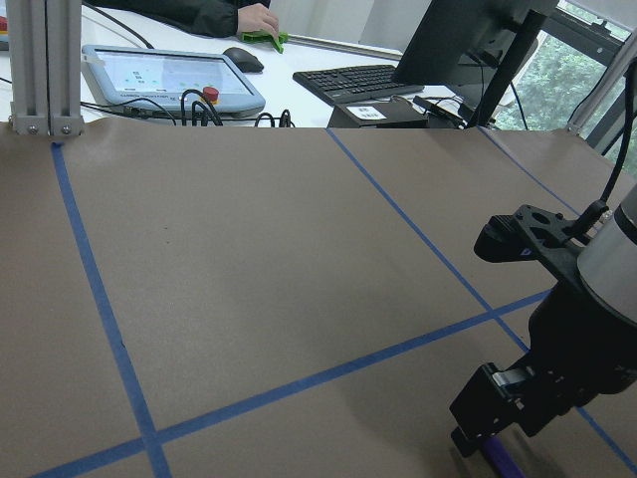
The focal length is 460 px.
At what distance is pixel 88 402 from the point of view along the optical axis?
322mm

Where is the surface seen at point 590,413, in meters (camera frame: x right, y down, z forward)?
(0.279, 0.177, 0.472)

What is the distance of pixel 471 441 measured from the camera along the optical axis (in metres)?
0.366

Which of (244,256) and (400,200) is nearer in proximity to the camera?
(244,256)

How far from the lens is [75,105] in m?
0.507

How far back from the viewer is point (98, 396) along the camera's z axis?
327 mm

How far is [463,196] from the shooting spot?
73.5 centimetres

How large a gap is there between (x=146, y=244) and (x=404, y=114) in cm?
73.5

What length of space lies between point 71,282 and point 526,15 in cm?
106.8

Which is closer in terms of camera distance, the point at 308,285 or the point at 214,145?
the point at 308,285

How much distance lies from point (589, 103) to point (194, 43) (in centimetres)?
96.5

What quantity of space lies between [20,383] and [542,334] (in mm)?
360

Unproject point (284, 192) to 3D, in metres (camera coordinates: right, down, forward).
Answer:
(-0.044, -0.061, 0.585)

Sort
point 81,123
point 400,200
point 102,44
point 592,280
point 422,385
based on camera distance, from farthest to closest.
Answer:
point 102,44
point 400,200
point 81,123
point 422,385
point 592,280

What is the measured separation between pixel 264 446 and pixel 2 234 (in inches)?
11.40

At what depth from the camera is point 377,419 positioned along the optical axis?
0.387 m

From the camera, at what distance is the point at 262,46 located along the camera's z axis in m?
1.236

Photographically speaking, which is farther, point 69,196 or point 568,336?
point 69,196

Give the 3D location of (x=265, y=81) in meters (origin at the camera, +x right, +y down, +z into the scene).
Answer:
(-0.125, -0.374, 1.080)

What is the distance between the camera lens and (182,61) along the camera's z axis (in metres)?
0.946

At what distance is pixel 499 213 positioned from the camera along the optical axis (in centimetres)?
73.5

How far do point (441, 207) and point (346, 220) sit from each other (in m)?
0.180

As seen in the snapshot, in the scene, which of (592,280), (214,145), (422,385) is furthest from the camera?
(214,145)
